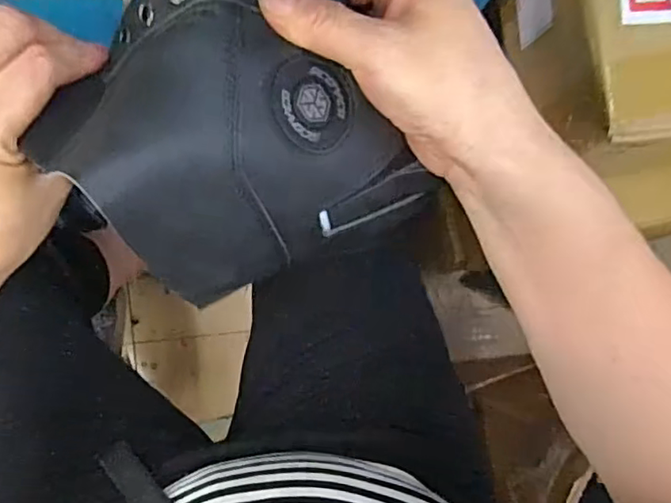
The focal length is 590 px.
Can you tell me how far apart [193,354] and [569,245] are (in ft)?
2.776

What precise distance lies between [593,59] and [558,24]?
52 mm

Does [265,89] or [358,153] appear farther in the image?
[358,153]

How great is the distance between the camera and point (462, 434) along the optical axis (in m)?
0.505

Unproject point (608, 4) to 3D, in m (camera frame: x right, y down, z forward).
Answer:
(0.193, -0.174, 0.470)

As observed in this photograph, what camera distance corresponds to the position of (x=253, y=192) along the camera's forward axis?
0.255 metres

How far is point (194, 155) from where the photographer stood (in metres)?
0.232

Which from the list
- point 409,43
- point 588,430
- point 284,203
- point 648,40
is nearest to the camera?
point 409,43

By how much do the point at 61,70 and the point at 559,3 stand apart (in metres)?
0.395

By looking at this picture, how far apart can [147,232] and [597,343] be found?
0.206 m

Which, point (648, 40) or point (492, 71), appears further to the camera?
point (648, 40)

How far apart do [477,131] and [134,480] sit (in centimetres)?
34.1

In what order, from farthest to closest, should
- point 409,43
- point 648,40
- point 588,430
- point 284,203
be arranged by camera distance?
point 648,40 > point 588,430 > point 284,203 > point 409,43

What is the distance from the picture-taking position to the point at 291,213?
274mm

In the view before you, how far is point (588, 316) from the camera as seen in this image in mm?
275

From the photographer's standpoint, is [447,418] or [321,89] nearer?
[321,89]

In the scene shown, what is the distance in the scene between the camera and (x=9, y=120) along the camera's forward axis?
0.789 ft

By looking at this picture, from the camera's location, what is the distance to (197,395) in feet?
3.310

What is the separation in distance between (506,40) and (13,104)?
1.525 feet

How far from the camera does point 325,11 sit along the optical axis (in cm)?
25.4

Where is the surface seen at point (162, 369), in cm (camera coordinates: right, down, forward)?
(-30.9, 21.0, 100.6)

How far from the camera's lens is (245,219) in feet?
0.863

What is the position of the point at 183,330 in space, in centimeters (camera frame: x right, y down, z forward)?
(-27.1, 14.1, 101.0)
